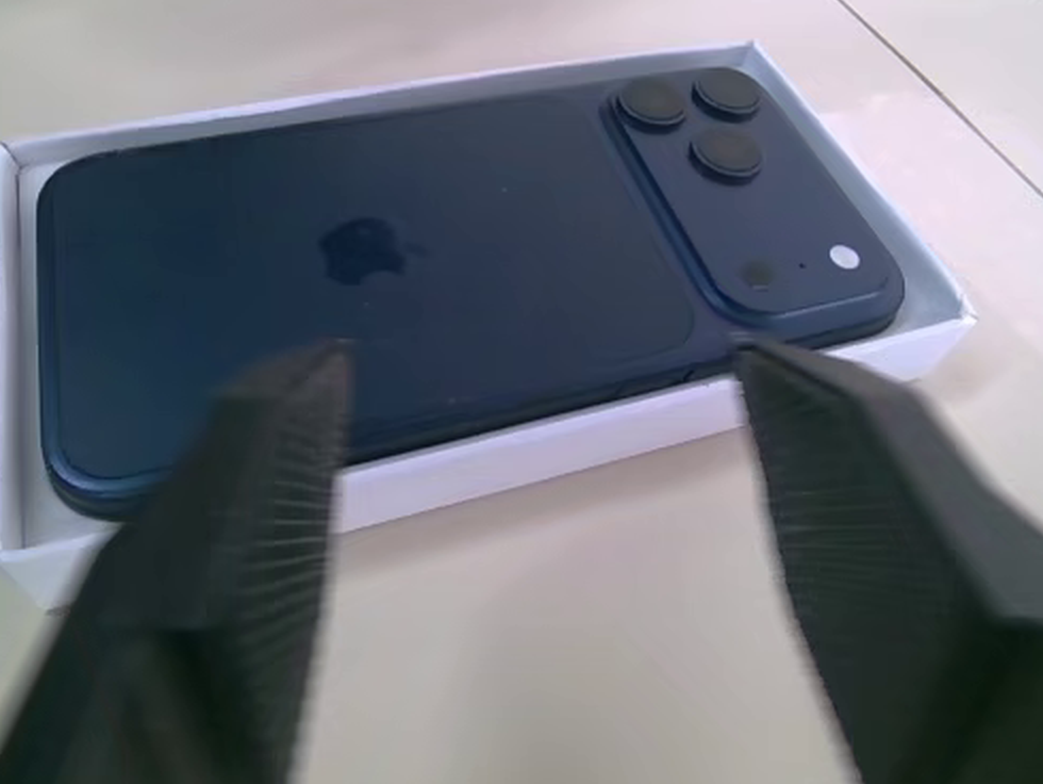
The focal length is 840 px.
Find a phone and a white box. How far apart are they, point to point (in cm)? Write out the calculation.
Phone: at (594, 235), depth ≈ 17.1 cm
White box: at (41, 544), depth ≈ 13.2 cm
Offset across the image ≈ 10.7 cm
Depth offset = 17.1 - 13.2 = 3.9 cm
Distance = sqrt(offset across the image^2 + depth offset^2) = sqrt(10.7^2 + 3.9^2) = 11.4 cm
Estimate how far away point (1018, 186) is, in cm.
21.7
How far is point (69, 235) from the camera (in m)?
0.16
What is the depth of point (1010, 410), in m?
0.17
